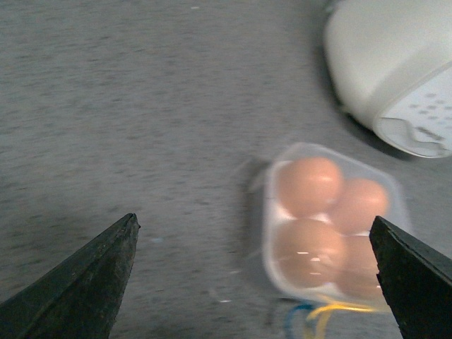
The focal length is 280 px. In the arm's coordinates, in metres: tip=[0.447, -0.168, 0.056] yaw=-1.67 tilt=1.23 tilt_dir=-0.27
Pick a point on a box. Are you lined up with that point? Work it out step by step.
Box: pixel (331, 225)
Spot straight below the gripper: (178, 283)
Gap right in the picture: about 0.079 m
Gap up in the picture: about 0.034 m
Picture right, in the arm's axes = (cos(yaw), sin(yaw)) = (cos(-1.67), sin(-1.67)) = (-0.099, -0.995)
Picture up, in the arm's axes = (-sin(yaw), cos(yaw)) = (0.995, -0.099)
Move = gap right * picture right + gap up * picture up = 0.079 * (-0.099, -0.995) + 0.034 * (0.995, -0.099) = (0.026, -0.082) m
Goal = tip + move = (0.447, -0.168) + (0.026, -0.082) = (0.473, -0.250) m
Distance to move = sqrt(0.026^2 + (-0.082)^2) = 0.086 m
Lined up (within 0.02 m)? 0.086 >= 0.02, so no
